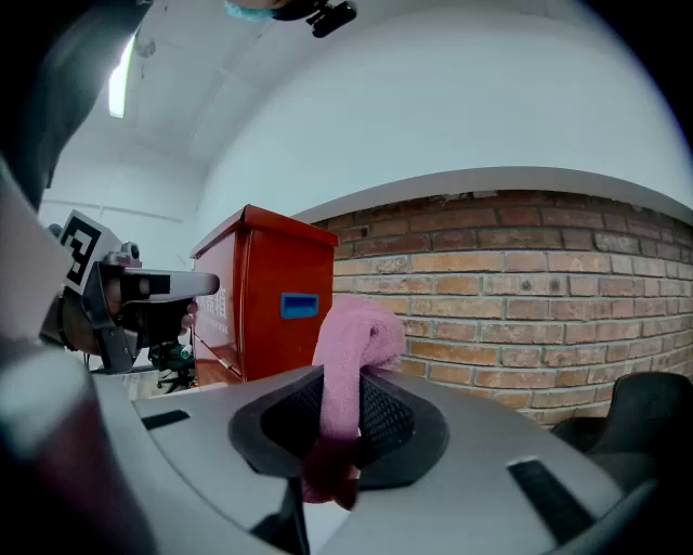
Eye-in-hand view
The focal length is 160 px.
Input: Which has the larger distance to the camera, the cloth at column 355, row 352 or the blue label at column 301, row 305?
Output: The blue label.
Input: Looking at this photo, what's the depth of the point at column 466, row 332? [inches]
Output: 13.5 inches.
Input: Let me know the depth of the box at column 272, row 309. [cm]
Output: 20.3 centimetres.
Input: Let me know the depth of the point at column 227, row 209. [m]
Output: 0.904 metres.
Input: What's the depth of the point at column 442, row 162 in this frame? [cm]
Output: 26.3 centimetres.
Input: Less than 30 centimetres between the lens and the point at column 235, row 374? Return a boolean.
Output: True
